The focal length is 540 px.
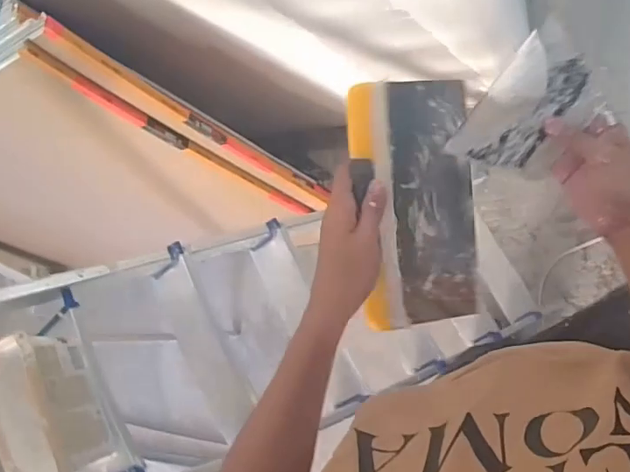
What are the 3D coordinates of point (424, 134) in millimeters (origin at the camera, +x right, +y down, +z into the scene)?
(108, -101, 521)

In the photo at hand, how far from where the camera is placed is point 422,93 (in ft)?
1.693

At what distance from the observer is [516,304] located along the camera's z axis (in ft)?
4.200

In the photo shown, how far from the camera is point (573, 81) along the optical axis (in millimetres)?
425

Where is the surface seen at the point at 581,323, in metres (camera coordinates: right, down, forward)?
(0.354, 0.128, 0.662)

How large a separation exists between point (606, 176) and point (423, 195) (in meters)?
0.183

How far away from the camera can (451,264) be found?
1.773 feet

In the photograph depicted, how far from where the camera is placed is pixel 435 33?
41.72 inches

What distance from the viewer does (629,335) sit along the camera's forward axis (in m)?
0.612

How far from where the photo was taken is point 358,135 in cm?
51.3

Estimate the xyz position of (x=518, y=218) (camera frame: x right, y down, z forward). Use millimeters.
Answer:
(592, -48, 1497)

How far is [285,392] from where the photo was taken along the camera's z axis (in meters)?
0.489

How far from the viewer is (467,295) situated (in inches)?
21.80

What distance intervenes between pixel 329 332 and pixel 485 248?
2.840 feet
